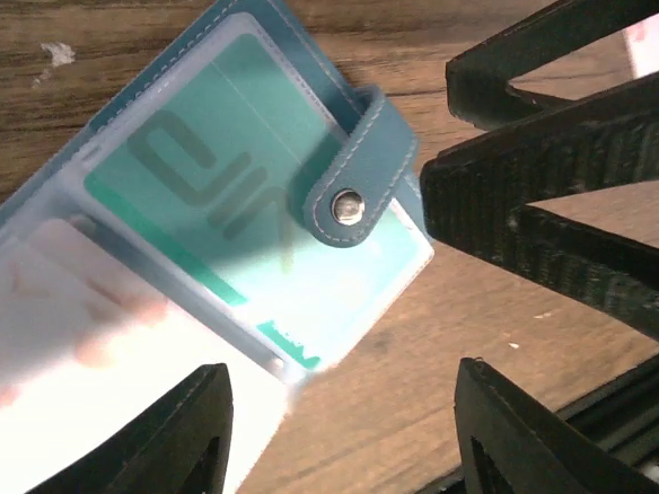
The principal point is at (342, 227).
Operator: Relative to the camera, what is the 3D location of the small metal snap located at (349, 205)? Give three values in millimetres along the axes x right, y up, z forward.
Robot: 2, 6, 121
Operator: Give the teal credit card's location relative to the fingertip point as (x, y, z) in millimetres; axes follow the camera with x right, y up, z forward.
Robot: -34, 49, 16
